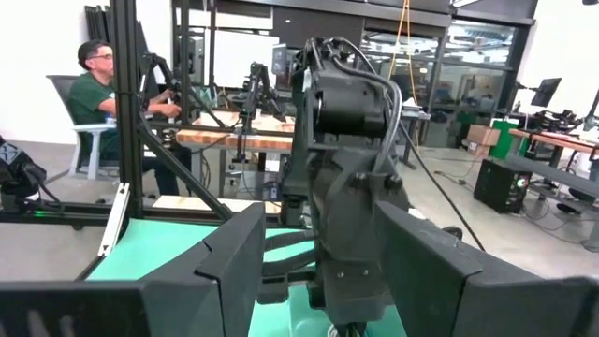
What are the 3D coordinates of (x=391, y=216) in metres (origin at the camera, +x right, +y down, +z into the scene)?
(0.028, 0.015, 0.092)

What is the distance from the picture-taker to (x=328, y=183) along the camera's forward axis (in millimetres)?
204

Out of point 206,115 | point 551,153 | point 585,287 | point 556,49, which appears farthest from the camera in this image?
point 556,49

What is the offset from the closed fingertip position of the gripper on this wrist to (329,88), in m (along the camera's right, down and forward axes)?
(0.015, -0.081, 0.138)

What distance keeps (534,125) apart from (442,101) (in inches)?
59.75

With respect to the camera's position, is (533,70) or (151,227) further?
(533,70)

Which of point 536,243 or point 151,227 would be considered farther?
point 536,243

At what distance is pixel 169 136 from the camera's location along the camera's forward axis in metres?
1.577

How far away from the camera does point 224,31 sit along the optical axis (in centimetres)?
351.5

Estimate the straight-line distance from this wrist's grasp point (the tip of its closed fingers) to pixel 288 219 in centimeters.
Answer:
59.6

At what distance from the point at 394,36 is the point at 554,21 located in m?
2.056

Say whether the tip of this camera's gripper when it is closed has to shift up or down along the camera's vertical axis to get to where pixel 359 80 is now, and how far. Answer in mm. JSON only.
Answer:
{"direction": "up", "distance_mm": 90}

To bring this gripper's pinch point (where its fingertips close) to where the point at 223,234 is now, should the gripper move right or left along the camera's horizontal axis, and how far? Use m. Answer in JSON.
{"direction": "left", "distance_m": 0.030}

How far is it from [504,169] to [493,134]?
161.6cm

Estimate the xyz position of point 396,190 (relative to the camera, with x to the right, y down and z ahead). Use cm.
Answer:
(6.3, 1.6, 19.4)

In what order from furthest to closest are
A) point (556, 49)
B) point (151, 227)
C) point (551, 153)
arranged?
1. point (556, 49)
2. point (551, 153)
3. point (151, 227)

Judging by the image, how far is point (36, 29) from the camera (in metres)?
3.050

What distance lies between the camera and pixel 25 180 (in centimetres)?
62.6

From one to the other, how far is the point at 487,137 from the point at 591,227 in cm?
183.9

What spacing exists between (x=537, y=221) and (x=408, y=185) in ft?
3.738

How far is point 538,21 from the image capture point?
162.59 inches

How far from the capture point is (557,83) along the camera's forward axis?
306.6cm

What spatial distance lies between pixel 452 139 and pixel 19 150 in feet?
16.398

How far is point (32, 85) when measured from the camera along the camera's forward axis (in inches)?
125.04

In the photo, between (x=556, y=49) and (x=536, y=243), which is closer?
(x=536, y=243)

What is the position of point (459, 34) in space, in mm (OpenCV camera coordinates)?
(2241, -1824, 4189)

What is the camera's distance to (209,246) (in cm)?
7.0
